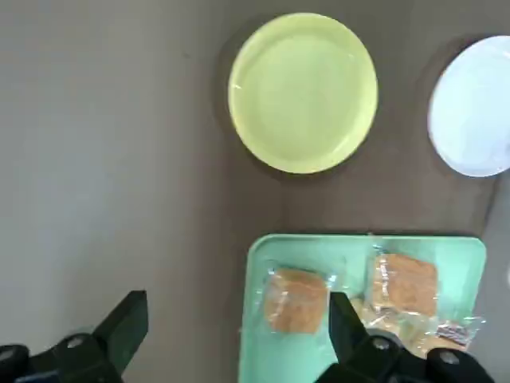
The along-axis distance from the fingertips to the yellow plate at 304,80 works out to 25 cm.
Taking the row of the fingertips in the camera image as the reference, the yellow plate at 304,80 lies above it.
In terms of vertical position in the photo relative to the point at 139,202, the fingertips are further down.
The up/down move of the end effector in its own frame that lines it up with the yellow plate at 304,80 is 16 cm up.
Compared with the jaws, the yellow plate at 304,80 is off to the right.
